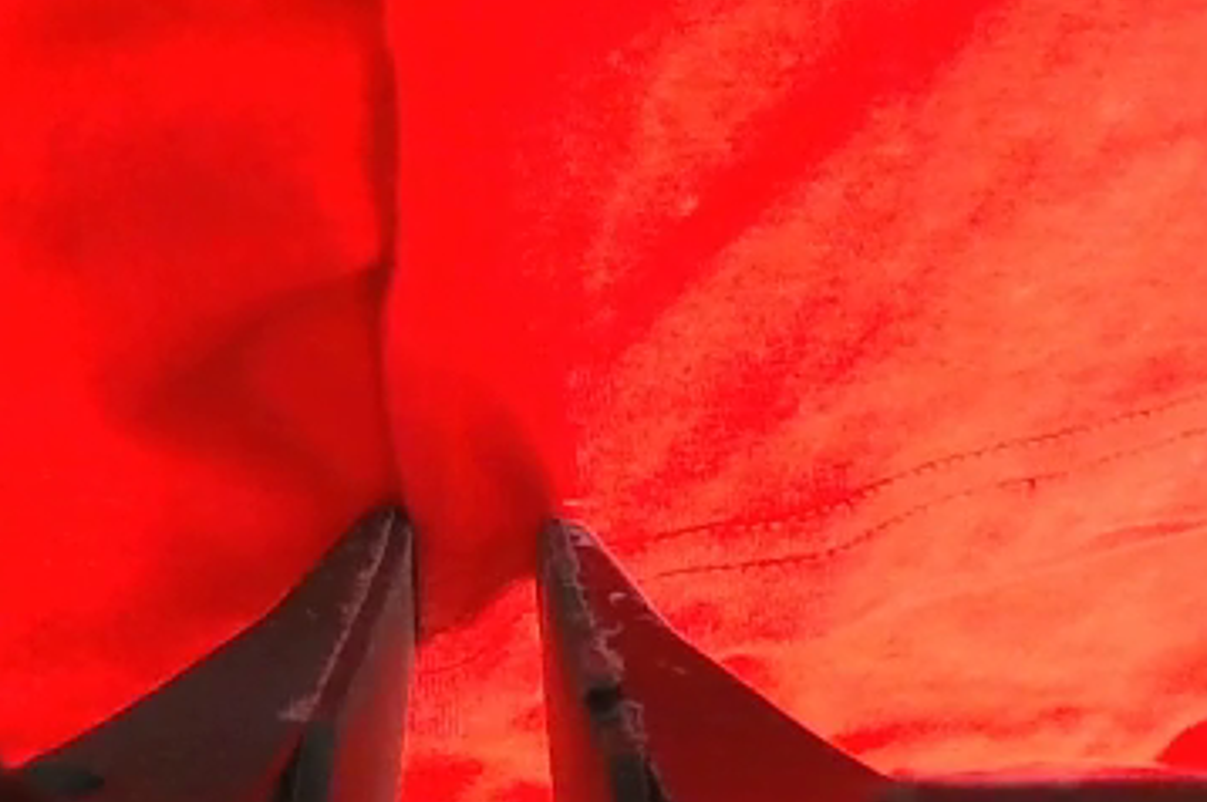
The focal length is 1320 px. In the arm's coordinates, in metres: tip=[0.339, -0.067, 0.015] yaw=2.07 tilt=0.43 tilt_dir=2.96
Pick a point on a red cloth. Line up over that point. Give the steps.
Red cloth: pixel (470, 540)
Going straight down, the gripper lands at: (468, 548)
Offset right in the image ≈ 0.000 m
Offset up in the image ≈ 0.001 m
Image right, in the arm's axes = (cos(yaw), sin(yaw)) = (cos(2.07), sin(2.07)) = (-0.479, 0.878)
Image up, in the arm's axes = (-sin(yaw), cos(yaw)) = (-0.878, -0.479)
Move = offset right * image right + offset up * image up = 0.000 * (-0.479, 0.878) + 0.001 * (-0.878, -0.479) = (-0.001, 0.000) m
Goal = tip + move = (0.339, -0.067) + (-0.001, 0.000) = (0.338, -0.067) m
Distance to move = sqrt((-0.001)^2 + 0.000^2) = 0.001 m
Already lined up (within 0.02 m)? 0.001 < 0.02, so yes
